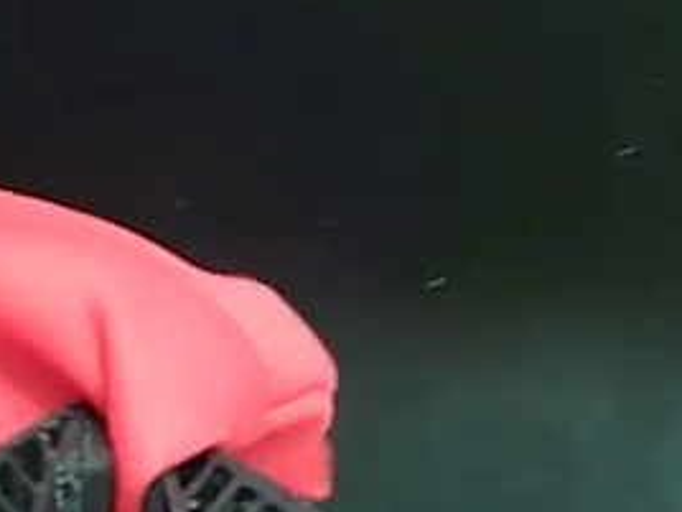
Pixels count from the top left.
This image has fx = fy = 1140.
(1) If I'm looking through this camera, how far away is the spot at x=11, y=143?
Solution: about 239 mm
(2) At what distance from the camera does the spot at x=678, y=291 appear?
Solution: about 259 mm
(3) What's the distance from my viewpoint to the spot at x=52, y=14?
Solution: about 252 mm
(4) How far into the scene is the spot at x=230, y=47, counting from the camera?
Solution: about 258 mm
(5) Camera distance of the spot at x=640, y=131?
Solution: about 272 mm
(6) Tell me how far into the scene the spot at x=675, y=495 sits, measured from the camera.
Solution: about 244 mm
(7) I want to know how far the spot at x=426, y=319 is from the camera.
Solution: about 245 mm
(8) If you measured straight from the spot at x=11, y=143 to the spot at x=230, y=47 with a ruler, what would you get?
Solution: about 54 mm
